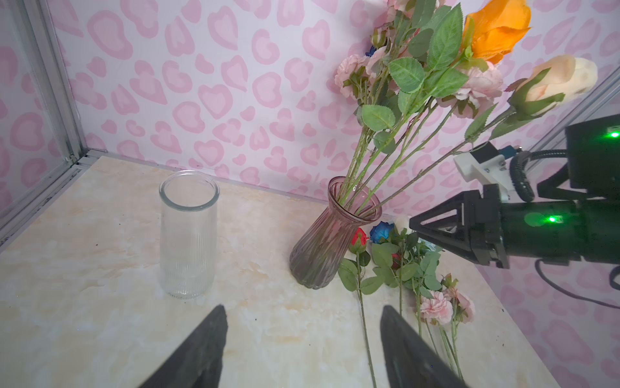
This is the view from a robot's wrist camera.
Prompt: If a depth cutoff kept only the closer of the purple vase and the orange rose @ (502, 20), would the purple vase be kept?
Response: no

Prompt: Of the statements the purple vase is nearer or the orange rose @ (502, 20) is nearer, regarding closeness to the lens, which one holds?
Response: the orange rose is nearer

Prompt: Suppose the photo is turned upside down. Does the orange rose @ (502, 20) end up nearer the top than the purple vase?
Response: no

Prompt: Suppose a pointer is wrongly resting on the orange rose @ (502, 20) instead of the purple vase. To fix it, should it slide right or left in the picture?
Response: left

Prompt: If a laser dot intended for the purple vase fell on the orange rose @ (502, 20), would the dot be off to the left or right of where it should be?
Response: right

